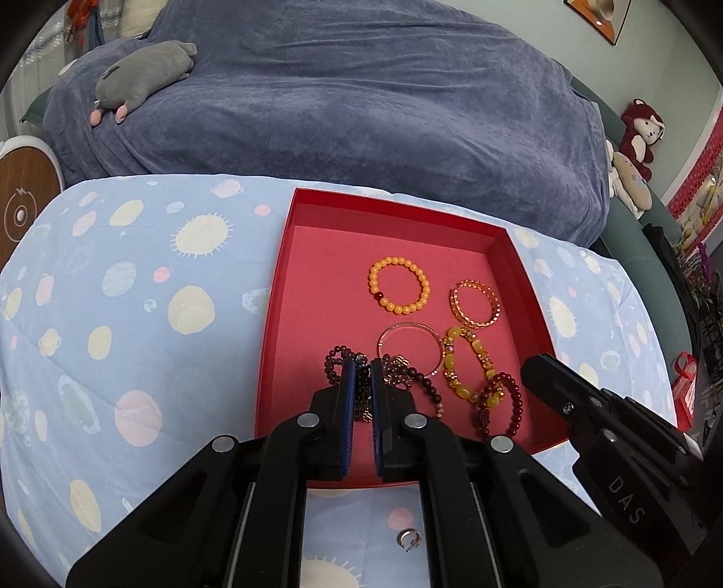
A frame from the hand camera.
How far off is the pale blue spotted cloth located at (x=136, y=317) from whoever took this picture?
The depth of the pale blue spotted cloth located at (x=136, y=317) is 18.9 cm.
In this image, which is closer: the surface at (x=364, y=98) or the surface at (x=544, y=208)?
Of the surface at (x=364, y=98) and the surface at (x=544, y=208), the one in front from the camera's view is the surface at (x=364, y=98).
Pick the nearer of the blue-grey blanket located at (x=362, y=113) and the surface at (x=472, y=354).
Depth-wise, of the blue-grey blanket located at (x=362, y=113) and the surface at (x=472, y=354), the nearer is the surface at (x=472, y=354).
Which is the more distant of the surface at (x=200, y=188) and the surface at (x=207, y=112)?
Out of the surface at (x=200, y=188) and the surface at (x=207, y=112), the one further from the camera is the surface at (x=207, y=112).
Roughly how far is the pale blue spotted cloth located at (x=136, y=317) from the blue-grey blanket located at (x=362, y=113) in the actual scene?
As the crow flies, the pale blue spotted cloth located at (x=136, y=317) to the blue-grey blanket located at (x=362, y=113) is 70.1 cm.
